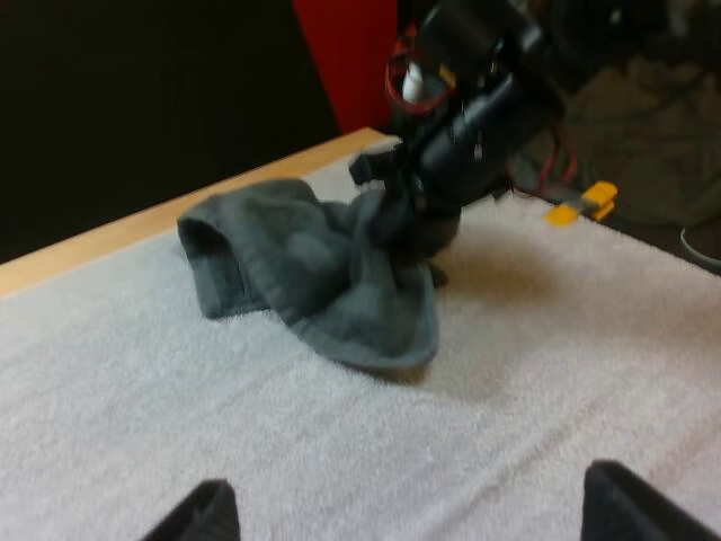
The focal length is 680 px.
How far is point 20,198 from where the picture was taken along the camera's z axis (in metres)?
1.056

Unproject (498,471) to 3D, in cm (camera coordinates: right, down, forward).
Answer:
(8.2, 12.7, 46.0)

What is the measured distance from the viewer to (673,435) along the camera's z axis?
1.605ft

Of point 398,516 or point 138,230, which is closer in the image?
point 398,516

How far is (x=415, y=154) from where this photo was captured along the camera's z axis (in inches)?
19.61

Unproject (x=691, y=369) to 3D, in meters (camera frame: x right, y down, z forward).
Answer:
(0.247, 0.068, 0.543)

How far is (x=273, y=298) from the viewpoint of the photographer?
1.874 ft

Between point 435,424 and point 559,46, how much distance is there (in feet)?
0.870

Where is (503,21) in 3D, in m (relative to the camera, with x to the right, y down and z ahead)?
(0.080, -0.163, 0.434)

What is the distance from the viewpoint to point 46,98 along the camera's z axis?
3.404 feet

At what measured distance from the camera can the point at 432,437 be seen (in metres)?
0.483

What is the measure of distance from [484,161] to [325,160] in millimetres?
397

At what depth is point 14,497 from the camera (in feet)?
1.440

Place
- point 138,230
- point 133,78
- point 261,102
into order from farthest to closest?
point 261,102
point 133,78
point 138,230

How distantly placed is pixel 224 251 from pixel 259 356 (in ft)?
0.417

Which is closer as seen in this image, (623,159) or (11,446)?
(11,446)

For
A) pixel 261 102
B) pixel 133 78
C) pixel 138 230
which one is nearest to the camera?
pixel 138 230

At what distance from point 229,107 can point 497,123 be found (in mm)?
936

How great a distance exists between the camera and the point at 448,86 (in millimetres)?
467

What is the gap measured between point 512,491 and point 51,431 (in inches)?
12.55

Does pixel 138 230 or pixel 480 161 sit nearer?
pixel 480 161

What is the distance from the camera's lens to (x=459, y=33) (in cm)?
43.6

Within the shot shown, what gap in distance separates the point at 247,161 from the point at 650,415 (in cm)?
102.7
